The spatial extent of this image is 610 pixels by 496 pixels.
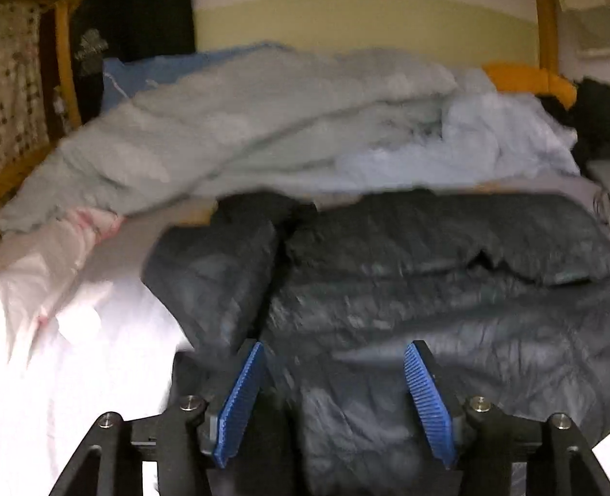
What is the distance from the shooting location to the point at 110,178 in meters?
0.570

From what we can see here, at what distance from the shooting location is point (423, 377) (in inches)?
3.68

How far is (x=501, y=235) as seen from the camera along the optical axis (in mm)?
325

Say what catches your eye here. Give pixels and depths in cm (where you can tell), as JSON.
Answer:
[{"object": "dark navy puffer jacket", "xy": [431, 294], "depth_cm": 27.3}, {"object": "white bed sheet", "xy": [44, 381]}]

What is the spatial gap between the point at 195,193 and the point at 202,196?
2.0 cm

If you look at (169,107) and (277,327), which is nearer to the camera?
(277,327)

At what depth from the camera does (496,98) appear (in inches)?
23.01

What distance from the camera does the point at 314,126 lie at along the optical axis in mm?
609

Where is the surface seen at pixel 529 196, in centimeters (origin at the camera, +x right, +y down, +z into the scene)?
(33.6, -8.5, 35.1)

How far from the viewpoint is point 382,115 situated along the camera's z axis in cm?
64.9

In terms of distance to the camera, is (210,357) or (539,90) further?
(539,90)

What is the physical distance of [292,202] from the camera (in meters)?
0.459

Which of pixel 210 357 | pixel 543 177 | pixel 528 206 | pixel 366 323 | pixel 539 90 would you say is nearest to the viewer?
pixel 210 357

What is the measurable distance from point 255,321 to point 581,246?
41.6 cm

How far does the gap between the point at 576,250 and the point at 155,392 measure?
0.514 m

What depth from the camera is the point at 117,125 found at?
580mm

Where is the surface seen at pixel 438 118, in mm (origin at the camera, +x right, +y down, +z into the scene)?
(355, -362, 704)

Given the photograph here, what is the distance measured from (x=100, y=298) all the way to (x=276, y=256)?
0.978ft
